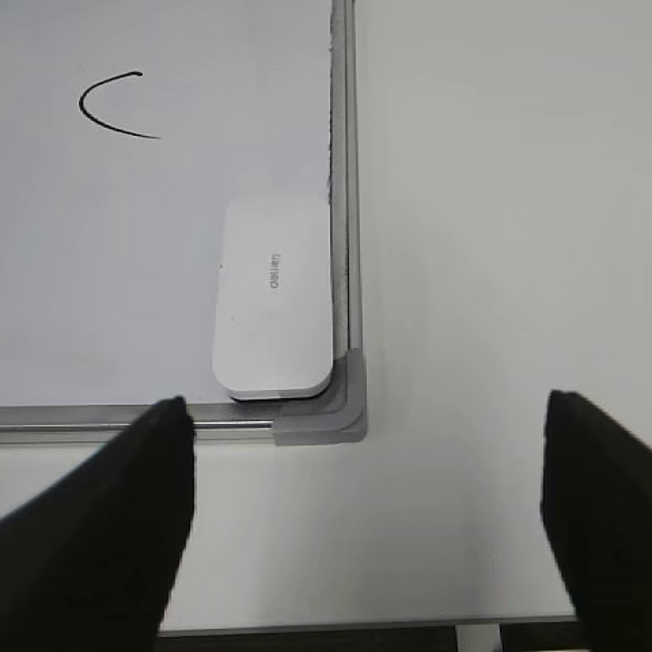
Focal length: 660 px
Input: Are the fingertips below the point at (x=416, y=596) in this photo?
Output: no
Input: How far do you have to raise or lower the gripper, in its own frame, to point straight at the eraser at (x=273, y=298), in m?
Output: down by 0.081
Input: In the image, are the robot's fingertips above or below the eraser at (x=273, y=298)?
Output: below
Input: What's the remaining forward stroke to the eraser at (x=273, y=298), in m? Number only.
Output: 0.245
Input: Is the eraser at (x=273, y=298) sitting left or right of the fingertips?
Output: left
